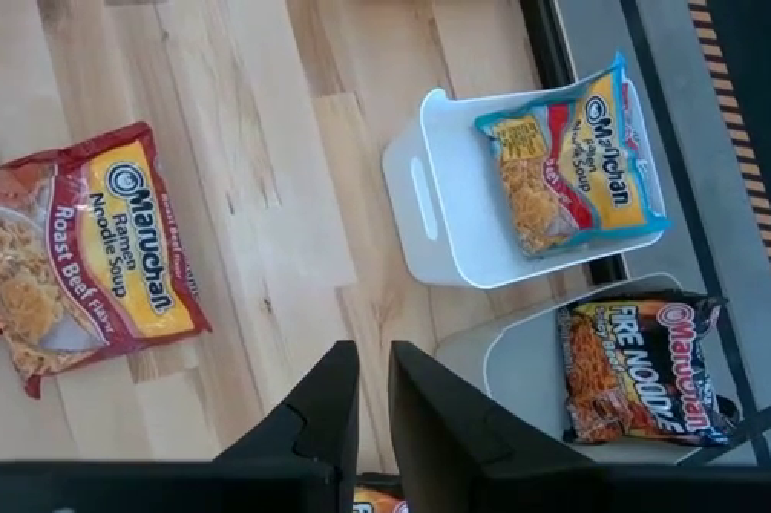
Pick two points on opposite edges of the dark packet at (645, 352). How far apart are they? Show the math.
Physical size ≈ 11.7 cm
Edges: (641, 291), (653, 440)
Apparent size = √((653 − 641)² + (440 − 291)²) = 149 px
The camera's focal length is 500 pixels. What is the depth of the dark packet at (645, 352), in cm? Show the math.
Distance = focal length × physical size / apparent size = 500 × 11.7 / 149 = 39.3 cm
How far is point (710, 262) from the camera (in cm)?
167.2
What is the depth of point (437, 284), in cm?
37.5
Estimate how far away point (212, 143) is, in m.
0.36
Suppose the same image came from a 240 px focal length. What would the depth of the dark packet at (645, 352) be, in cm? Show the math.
Distance = focal length × physical size / apparent size = 240 × 11.7 / 149 = 18.8 cm
